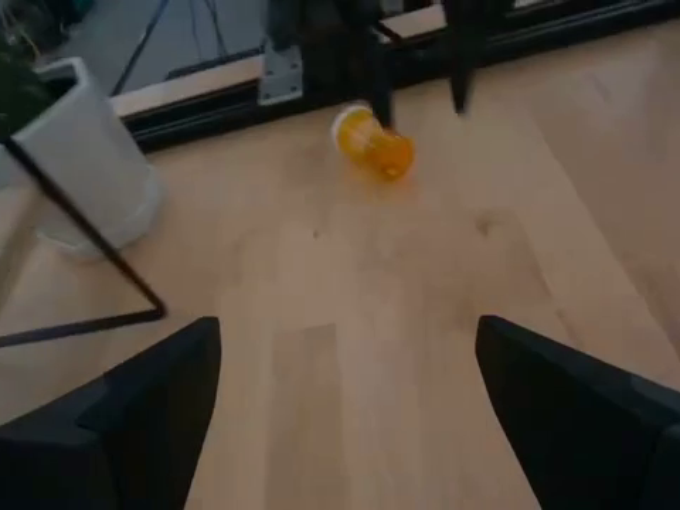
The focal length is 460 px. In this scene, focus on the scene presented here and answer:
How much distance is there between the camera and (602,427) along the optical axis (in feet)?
0.229

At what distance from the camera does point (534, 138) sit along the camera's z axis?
40.3 cm

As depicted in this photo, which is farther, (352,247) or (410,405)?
(352,247)

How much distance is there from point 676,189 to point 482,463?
0.799 ft

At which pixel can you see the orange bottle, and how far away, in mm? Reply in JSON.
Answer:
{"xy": [374, 145], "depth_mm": 390}

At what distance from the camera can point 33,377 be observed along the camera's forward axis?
0.345 metres

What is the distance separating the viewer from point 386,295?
12.96 inches

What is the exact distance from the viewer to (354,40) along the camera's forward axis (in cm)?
29.9

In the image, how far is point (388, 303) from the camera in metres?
0.323

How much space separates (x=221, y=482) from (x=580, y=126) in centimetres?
39.0

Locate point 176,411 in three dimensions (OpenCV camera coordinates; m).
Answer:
(-0.029, 0.027, 0.078)

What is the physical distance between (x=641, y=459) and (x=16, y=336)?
453 millimetres

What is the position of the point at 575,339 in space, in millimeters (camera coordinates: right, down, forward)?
(139, 50, 280)

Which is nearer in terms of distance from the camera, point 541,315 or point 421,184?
point 541,315

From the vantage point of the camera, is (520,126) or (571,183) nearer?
(571,183)

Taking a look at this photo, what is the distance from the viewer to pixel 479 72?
1.602ft

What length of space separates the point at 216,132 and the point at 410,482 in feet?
1.379

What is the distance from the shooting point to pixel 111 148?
15.25 inches
